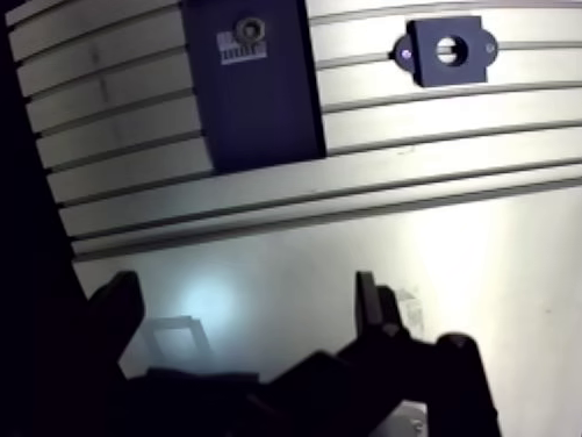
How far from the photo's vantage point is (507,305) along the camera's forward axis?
55.7 centimetres

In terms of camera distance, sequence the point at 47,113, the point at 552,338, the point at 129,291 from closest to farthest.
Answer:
the point at 129,291, the point at 47,113, the point at 552,338

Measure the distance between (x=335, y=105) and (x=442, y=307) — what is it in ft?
0.981

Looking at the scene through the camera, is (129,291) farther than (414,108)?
No

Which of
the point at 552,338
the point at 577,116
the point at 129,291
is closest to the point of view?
the point at 129,291

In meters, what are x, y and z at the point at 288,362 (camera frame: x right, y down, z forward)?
(-0.005, 0.204, 0.613)

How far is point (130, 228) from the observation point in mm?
560

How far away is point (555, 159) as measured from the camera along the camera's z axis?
0.485 metres

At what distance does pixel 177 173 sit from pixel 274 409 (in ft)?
1.525

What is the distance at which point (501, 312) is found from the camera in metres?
0.561

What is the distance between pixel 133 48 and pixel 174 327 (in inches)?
14.63

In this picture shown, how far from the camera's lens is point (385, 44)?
450 mm

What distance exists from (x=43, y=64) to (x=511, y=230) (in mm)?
628

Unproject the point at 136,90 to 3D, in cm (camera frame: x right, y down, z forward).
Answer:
(-18.2, -15.0, 48.5)

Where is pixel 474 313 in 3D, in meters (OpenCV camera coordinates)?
(0.250, 0.130, 0.563)

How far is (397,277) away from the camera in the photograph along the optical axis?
0.548 meters

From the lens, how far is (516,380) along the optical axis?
611 mm

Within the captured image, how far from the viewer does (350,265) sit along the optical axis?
0.546 meters

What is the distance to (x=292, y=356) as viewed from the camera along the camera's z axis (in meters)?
0.608

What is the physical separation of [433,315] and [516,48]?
1.187 feet

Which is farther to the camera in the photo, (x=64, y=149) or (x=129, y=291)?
(x=64, y=149)

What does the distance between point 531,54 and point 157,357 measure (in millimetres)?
650

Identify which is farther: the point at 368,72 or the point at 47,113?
the point at 47,113
